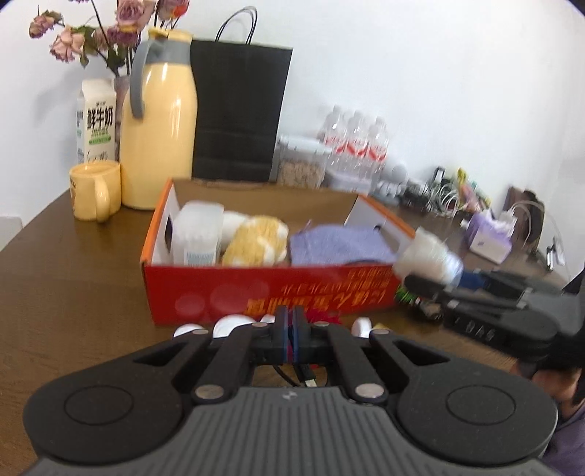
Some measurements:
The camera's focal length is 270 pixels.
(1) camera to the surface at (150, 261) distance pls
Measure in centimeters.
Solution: 20.0cm
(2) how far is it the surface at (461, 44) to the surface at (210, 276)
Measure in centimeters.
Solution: 99.0cm
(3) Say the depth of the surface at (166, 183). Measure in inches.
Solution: 13.6in
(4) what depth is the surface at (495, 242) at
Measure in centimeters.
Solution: 50.7cm
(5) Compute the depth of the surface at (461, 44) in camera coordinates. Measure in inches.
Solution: 22.7in
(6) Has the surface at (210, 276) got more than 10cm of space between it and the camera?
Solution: yes
